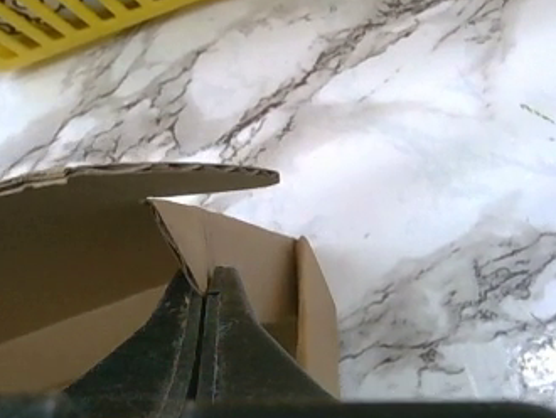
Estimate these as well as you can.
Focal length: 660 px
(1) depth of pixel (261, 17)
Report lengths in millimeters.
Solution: 304 mm.
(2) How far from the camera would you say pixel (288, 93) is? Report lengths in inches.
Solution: 11.2 in.
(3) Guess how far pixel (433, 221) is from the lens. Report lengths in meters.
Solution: 0.243 m.
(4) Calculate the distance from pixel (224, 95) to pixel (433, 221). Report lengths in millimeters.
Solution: 110 mm.
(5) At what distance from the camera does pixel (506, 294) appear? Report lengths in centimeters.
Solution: 22.6 cm.
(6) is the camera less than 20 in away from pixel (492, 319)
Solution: Yes.
